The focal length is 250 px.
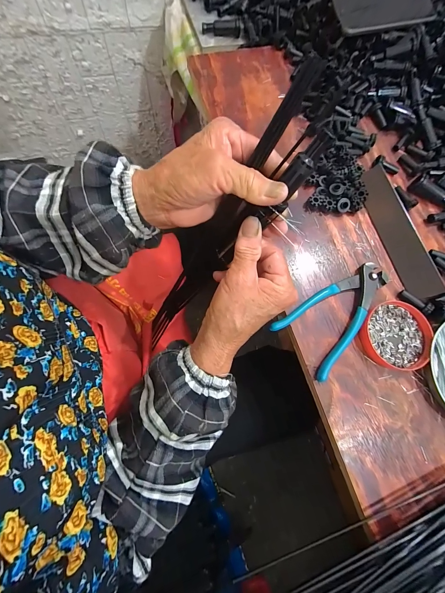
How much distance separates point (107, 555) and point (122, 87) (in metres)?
0.88

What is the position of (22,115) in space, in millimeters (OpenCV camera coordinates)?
(-505, -457, 637)

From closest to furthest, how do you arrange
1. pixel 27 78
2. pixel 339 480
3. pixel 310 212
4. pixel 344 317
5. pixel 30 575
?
pixel 30 575 → pixel 344 317 → pixel 310 212 → pixel 27 78 → pixel 339 480

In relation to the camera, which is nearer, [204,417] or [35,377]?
[35,377]

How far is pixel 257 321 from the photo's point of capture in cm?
22.4

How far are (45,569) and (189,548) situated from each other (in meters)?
0.83

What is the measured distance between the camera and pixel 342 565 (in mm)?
621

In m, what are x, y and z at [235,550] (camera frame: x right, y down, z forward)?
(0.046, 0.869, 0.863)

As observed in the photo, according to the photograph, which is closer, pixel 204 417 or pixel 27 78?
pixel 204 417

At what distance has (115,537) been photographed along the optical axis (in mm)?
213

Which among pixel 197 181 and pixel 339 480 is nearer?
pixel 197 181

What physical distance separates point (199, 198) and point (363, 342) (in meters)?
0.25

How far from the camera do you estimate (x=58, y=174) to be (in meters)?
0.23

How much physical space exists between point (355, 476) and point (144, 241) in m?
0.33

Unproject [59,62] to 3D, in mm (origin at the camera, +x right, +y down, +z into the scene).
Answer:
(-362, -521, 562)

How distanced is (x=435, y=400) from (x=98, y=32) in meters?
0.89

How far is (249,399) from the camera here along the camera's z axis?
0.42m

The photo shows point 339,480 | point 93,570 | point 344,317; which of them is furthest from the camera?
point 339,480

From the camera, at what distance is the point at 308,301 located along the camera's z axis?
1.002 ft

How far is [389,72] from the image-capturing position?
0.42 metres

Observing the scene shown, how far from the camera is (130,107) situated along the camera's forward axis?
70.1 cm

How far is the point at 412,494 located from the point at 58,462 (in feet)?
1.11

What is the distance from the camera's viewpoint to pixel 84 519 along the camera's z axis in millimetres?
189
